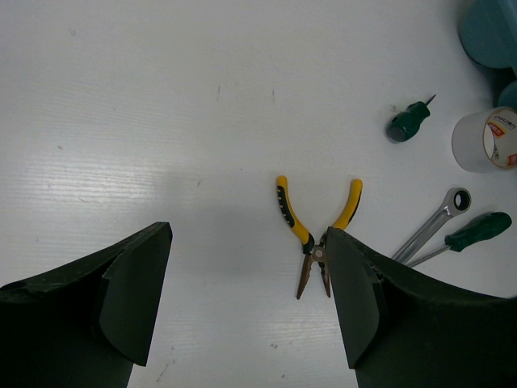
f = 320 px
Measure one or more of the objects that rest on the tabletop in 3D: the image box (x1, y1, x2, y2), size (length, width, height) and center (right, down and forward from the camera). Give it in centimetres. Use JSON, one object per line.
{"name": "green screwdriver", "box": [386, 95, 436, 142], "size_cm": [7.4, 3.1, 3.1], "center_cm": [19.5, -9.6, 40.7]}

